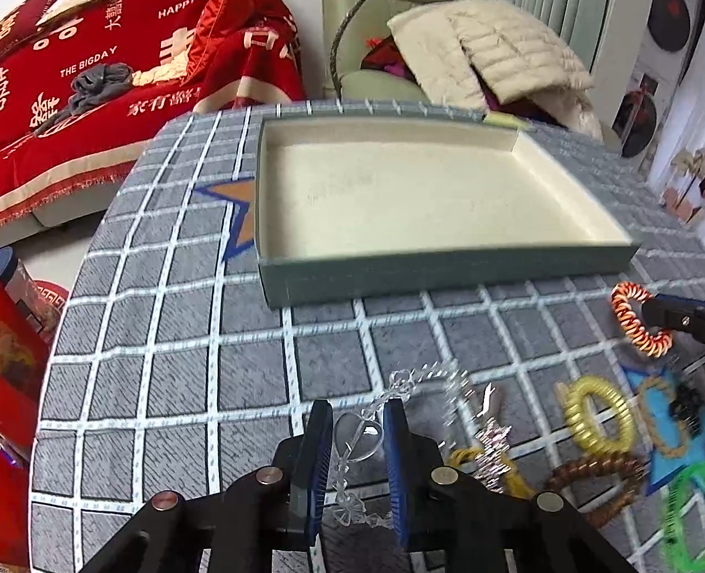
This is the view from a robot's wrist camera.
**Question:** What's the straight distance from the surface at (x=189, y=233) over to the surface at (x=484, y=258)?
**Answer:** ~19.6 cm

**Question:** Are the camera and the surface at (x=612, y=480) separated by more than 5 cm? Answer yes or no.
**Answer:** yes

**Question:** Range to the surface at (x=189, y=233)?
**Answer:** ~22.5 cm

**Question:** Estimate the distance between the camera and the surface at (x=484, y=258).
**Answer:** ~18.4 cm

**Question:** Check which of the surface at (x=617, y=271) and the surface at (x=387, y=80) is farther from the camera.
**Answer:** the surface at (x=387, y=80)

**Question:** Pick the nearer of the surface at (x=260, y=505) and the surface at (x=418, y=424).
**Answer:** the surface at (x=260, y=505)

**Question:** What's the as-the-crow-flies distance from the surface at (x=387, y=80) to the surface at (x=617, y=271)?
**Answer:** ~71.0 cm

